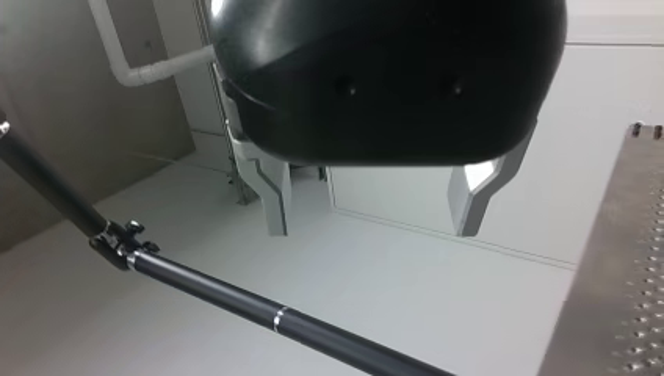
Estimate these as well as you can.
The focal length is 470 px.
**Which is nearer to the camera, would you say: the spot at 616,347 or the spot at 140,122?**
the spot at 616,347

**The spot at 60,57 — depth? Round it.**
2.1 m

**the depth at the spot at 603,254? Round it.**
0.5 m

**Tell me the distance between the spot at 434,354 and the spot at 140,122. Round it.**
1.9 m

